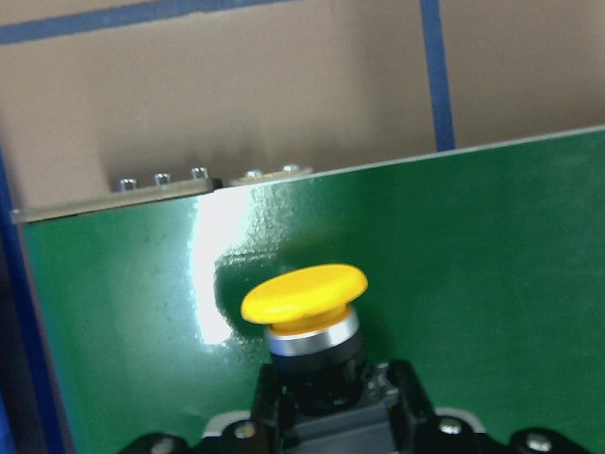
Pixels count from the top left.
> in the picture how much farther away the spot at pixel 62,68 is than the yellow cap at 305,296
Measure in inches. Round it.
4
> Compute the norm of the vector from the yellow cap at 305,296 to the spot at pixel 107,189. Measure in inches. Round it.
6
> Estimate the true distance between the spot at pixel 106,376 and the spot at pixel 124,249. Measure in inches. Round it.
2
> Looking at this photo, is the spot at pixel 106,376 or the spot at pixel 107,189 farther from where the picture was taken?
spot at pixel 107,189
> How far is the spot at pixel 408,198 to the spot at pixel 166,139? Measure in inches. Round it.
5
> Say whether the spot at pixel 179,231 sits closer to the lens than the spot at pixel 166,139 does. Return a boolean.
true
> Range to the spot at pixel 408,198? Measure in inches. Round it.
7
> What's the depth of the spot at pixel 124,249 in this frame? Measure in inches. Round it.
7
